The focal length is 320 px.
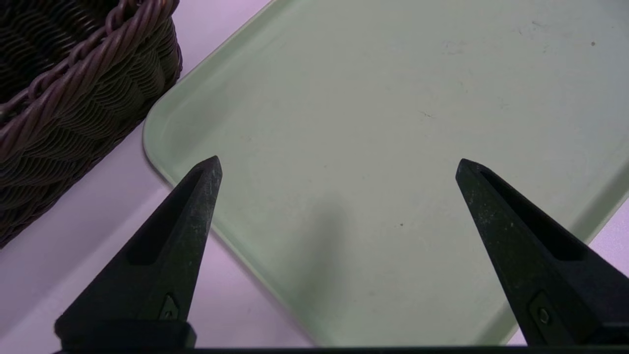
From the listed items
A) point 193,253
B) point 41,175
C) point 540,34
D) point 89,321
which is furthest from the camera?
point 540,34

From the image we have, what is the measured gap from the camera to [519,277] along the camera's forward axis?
8.6 cm

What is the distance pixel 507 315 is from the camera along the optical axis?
191 mm

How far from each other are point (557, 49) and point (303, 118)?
192 mm

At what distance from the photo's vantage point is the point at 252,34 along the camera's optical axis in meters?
0.24

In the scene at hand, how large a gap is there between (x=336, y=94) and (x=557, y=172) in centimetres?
15.9

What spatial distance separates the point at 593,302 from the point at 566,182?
182mm

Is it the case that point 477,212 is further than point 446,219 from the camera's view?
No

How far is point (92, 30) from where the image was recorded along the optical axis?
24.7 cm

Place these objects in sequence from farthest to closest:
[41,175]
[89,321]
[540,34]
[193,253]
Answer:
[540,34]
[41,175]
[193,253]
[89,321]

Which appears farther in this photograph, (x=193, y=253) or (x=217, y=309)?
(x=217, y=309)

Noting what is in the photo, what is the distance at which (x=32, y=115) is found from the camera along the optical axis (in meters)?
0.13

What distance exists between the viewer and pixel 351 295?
20.0 cm

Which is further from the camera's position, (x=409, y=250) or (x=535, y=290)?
(x=409, y=250)

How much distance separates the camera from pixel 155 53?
181mm

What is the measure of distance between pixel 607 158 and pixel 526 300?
194 millimetres

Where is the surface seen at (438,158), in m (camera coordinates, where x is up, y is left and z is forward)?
(0.014, -0.085, 0.217)

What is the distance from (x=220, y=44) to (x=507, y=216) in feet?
0.78

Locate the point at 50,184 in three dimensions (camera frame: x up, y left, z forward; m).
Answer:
(-0.004, 0.177, 0.210)

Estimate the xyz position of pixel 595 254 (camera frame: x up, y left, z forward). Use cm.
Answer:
(-1.8, -6.8, 7.6)

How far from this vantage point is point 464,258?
20.1cm

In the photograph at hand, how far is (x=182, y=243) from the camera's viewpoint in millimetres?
84

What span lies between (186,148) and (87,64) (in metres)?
0.10
